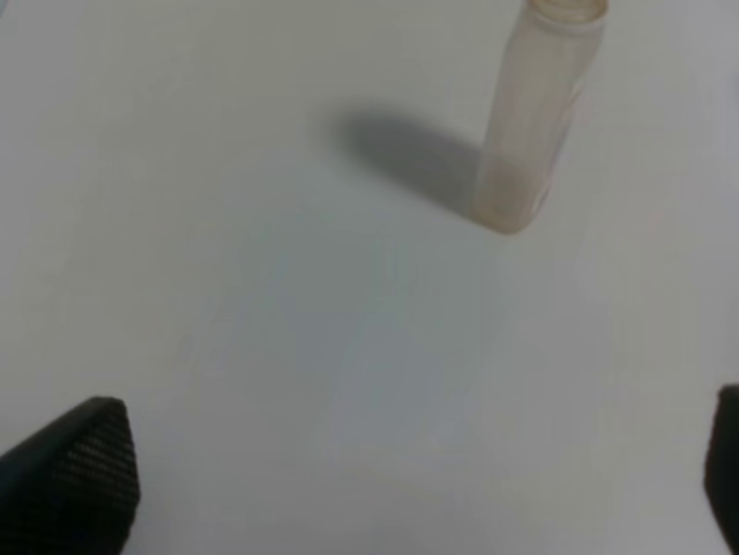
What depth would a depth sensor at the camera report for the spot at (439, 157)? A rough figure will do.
51cm
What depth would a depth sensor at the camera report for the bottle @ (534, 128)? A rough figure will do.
40cm
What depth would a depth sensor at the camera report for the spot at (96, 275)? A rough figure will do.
43cm
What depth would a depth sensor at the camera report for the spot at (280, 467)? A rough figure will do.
36cm
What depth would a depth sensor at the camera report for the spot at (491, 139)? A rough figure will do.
43cm
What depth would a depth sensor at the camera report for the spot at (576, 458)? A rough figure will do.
38cm
